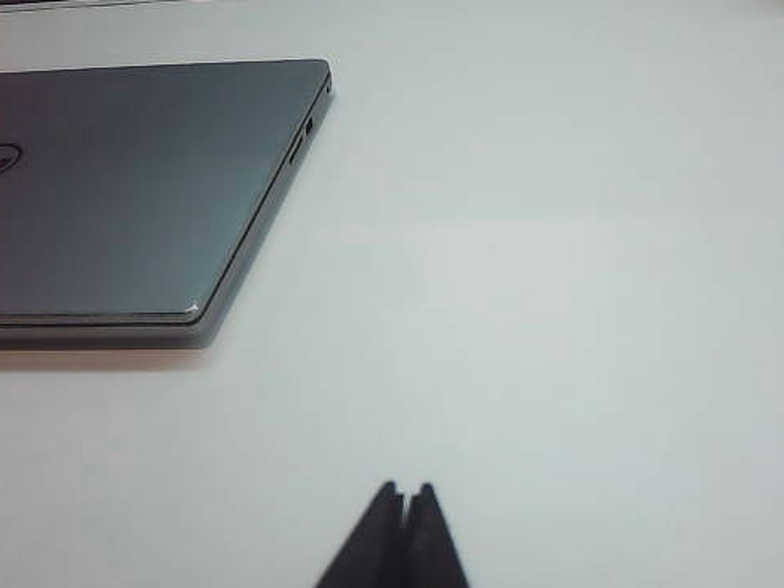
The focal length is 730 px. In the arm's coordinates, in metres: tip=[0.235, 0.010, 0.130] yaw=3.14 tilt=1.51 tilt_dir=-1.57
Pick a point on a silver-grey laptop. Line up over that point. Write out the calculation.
Silver-grey laptop: pixel (116, 190)
Spot straight below the gripper: below the image
Offset right in the image ≈ -0.178 m
Offset up in the image ≈ 0.243 m
Image right, in the arm's axes = (cos(yaw), sin(yaw)) = (cos(3.14), sin(3.14)) = (-1.000, 0.002)
Image up, in the arm's axes = (-sin(yaw), cos(yaw)) = (-0.002, -1.000)
Move = offset right × image right + offset up × image up = -0.178 × (-1.000, 0.002) + 0.243 × (-0.002, -1.000) = (0.178, -0.243) m
Target = tip + move = (0.235, 0.010) + (0.178, -0.243) = (0.413, -0.233) m
Distance to move = √(0.178² + (-0.243)²) = 0.301 m
Already lined up (within 0.02 m)? 0.301 ≥ 0.02, so no
